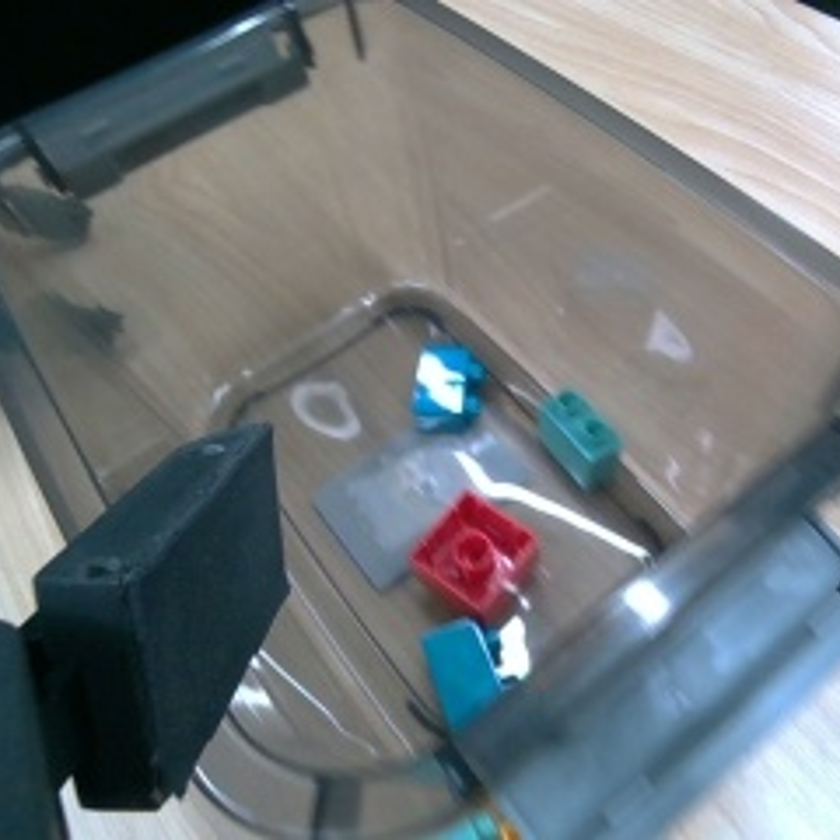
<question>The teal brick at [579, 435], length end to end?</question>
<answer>~3.5 cm</answer>
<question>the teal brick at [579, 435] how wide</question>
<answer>~2.3 cm</answer>
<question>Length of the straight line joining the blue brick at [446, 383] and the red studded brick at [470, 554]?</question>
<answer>~7.1 cm</answer>
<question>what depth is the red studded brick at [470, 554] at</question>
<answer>~26.3 cm</answer>
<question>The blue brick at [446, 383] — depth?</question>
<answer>~29.7 cm</answer>
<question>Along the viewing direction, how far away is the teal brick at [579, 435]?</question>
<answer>~27.8 cm</answer>
